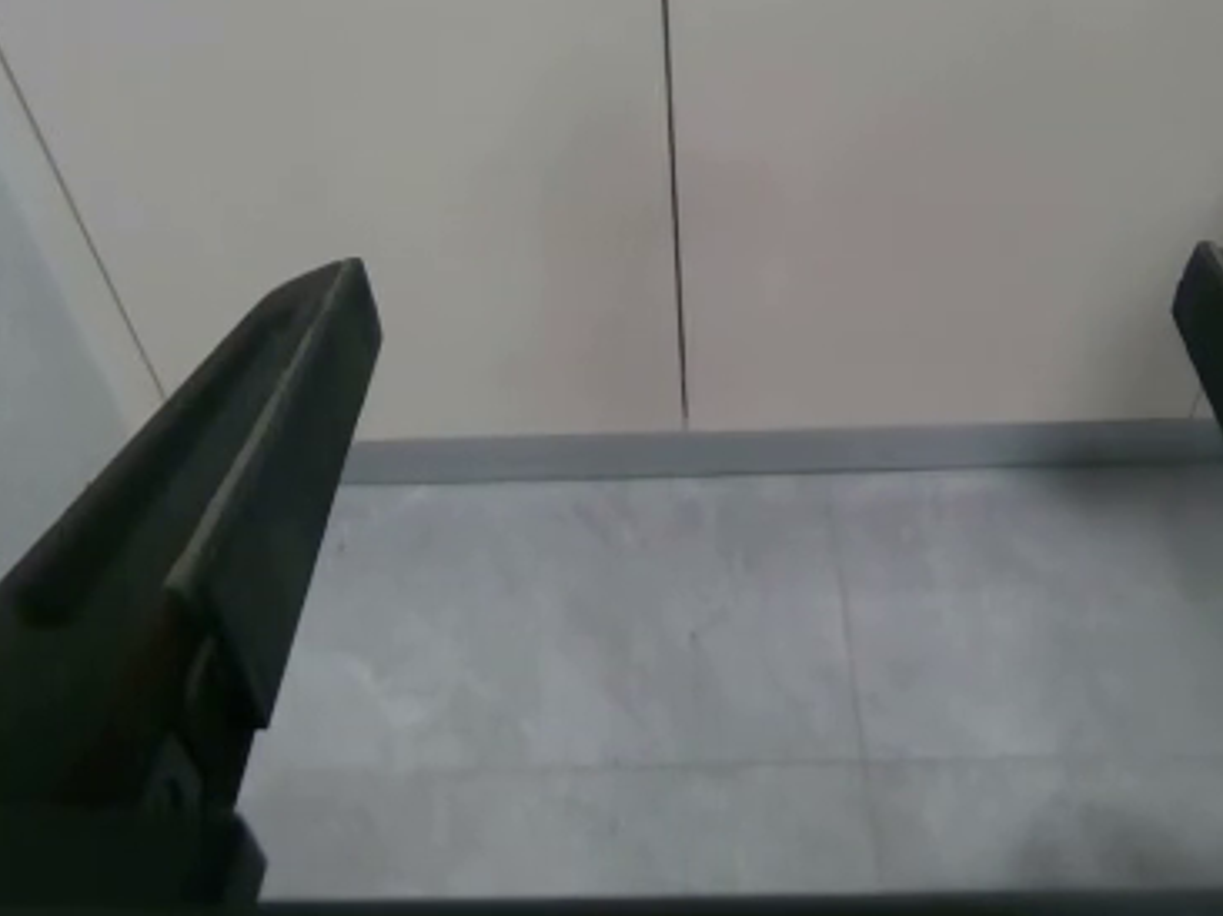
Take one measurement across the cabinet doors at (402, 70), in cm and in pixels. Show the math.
Real size: about 40.3 cm
Endpoints: (13, 84), (664, 62)
Apparent size = sqrt((664 - 13)^2 + (84 - 62)^2) = 651 px
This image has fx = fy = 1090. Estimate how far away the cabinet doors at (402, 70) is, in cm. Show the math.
Depth = focal length * real size / apparent size = 1090 * 40.3 / 651 = 67.5 cm
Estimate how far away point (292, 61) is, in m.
0.669
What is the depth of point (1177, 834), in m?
0.781
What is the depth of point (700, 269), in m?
0.798
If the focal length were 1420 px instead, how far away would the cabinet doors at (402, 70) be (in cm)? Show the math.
Depth = focal length * real size / apparent size = 1420 * 40.3 / 651 = 87.9 cm
